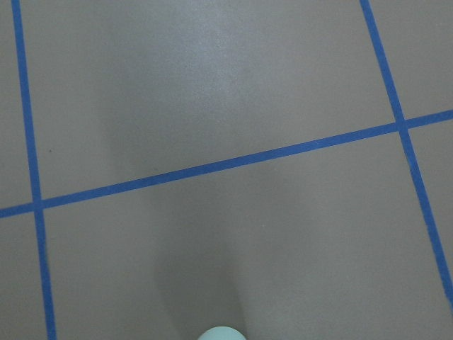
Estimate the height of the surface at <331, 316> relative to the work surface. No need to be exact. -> 0 mm
